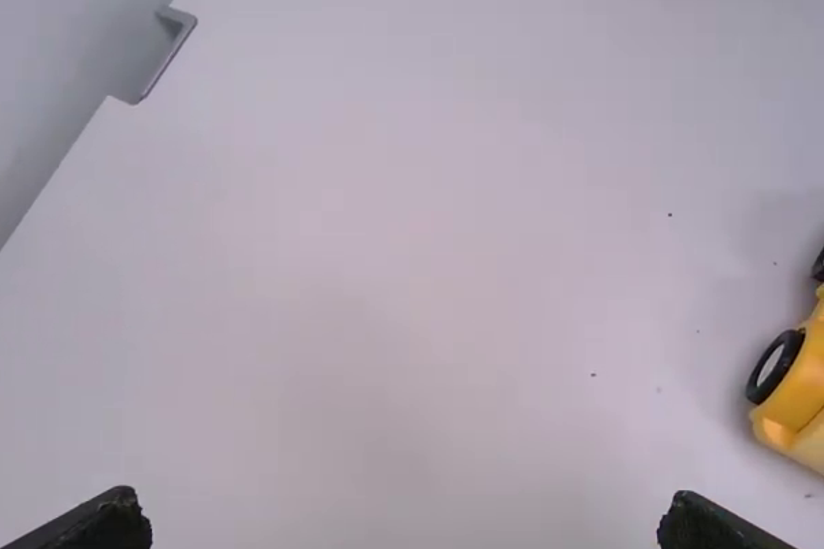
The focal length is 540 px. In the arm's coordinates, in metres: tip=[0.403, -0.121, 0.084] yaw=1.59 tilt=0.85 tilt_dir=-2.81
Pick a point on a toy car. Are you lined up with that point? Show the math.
Toy car: at (787, 381)
Spot straight below the gripper: (505, 516)
Offset right in the picture ~ 0.091 m
Offset up in the picture ~ 0.037 m
Picture right, in the arm's axes = (cos(yaw), sin(yaw)) = (cos(1.59), sin(1.59)) = (-0.019, 1.000)
Picture up, in the arm's axes = (-sin(yaw), cos(yaw)) = (-1.000, -0.019)
Move = offset right * picture right + offset up * picture up = 0.091 * (-0.019, 1.000) + 0.037 * (-1.000, -0.019) = (-0.039, 0.090) m
Goal = tip + move = (0.403, -0.121) + (-0.039, 0.090) = (0.364, -0.031) m
Length of the move = sqrt((-0.039)**2 + 0.090**2) = 0.098 m
Lined up (within 0.02 m)? 0.098 >= 0.02, so no
